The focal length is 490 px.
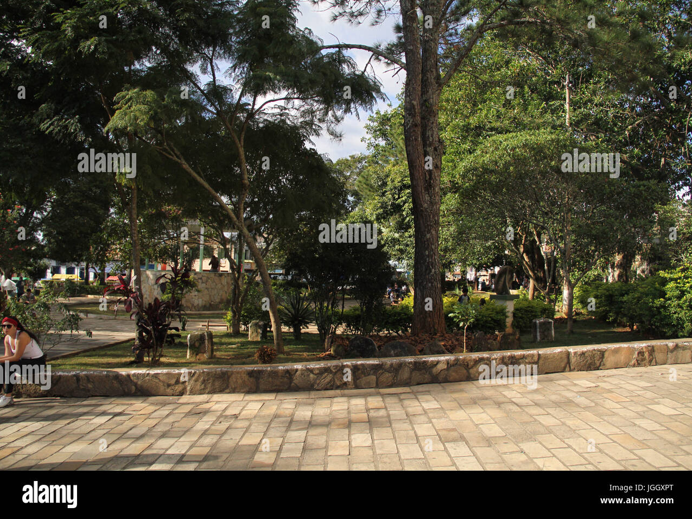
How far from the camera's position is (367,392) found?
21.1 ft

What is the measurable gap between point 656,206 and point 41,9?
14.0 meters

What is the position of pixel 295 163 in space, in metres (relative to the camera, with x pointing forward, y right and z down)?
(10.86, -1.12, -2.14)

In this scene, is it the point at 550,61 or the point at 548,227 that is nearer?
the point at 548,227

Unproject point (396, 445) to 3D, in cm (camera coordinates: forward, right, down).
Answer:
(453, 47, 172)

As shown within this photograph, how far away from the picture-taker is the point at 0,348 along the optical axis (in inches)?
418

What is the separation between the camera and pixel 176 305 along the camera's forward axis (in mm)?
9161

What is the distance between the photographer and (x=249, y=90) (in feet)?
28.2

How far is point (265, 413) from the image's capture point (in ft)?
18.5

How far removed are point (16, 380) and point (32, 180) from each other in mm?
4555

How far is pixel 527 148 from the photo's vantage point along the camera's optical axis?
42.1ft

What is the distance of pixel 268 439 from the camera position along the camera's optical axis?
4.75 m

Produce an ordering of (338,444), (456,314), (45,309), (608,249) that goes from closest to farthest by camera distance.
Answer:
(338,444) → (45,309) → (456,314) → (608,249)

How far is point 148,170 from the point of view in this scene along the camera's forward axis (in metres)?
8.55

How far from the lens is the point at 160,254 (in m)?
14.4

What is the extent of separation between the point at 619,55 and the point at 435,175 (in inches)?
168

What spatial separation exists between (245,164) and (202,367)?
4.21 metres

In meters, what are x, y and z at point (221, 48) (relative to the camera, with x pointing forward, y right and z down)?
(9.29, -2.36, -4.01)

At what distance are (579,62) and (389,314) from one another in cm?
1223

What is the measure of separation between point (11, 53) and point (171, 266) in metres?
4.90

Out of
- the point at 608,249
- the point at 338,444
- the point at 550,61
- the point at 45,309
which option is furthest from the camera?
the point at 550,61

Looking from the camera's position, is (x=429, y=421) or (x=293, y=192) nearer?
(x=429, y=421)

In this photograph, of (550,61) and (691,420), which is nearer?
(691,420)
